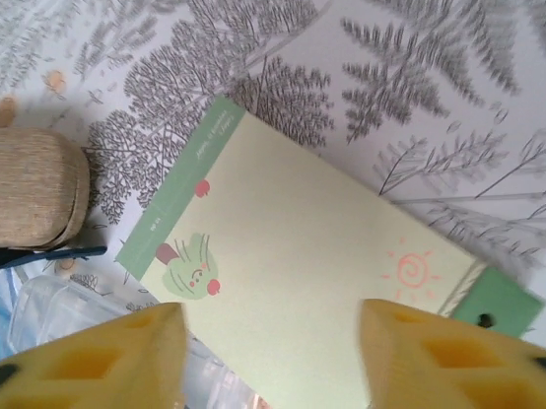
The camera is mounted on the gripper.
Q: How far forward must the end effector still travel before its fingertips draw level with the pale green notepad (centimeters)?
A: 5.3 cm.
